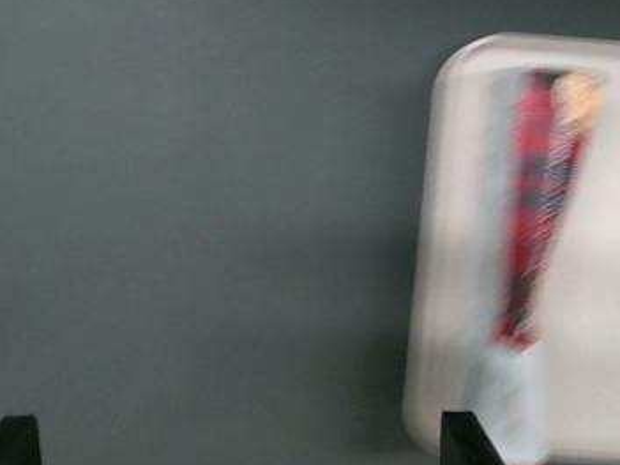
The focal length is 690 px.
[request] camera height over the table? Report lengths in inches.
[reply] 16.8 inches.
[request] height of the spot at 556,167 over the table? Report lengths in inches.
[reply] 2.3 inches.
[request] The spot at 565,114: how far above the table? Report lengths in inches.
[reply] 2.6 inches.
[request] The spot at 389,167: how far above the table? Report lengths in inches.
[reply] 0.0 inches.
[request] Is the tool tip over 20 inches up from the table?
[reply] Nope.
